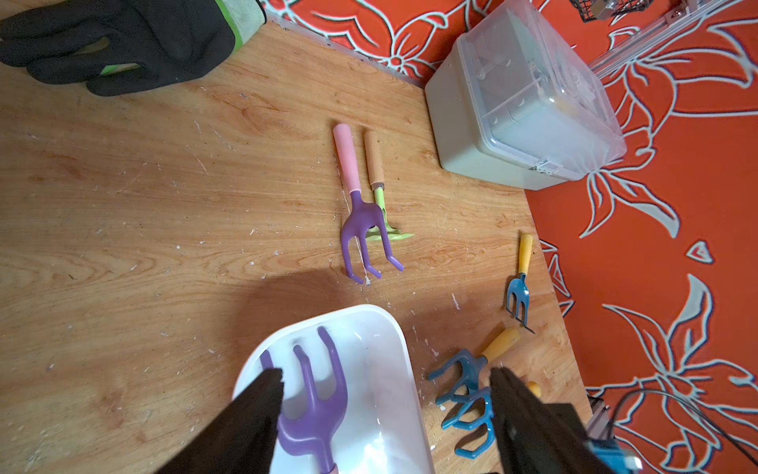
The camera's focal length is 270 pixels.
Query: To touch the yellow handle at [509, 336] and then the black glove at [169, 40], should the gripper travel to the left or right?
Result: left
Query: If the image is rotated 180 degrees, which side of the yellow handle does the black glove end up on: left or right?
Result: right
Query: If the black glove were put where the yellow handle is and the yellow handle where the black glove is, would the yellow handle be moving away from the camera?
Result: no
